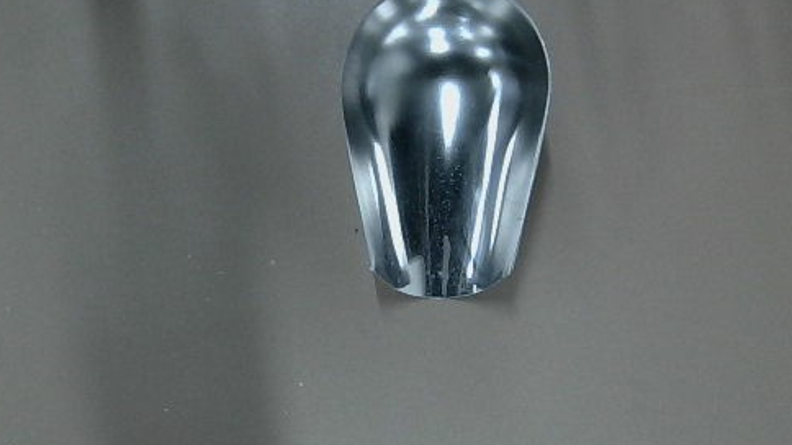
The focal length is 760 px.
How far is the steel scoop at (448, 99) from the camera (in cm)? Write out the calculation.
True size: about 9.6 cm
Edges: (342, 99), (549, 99)
Size in the image = 549 - 342 = 207 px
Depth = focal length * true size / size in the image = 760 * 9.6 / 207 = 35.2 cm
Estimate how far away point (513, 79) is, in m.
0.349
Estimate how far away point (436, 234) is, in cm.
36.3
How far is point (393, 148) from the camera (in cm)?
35.7
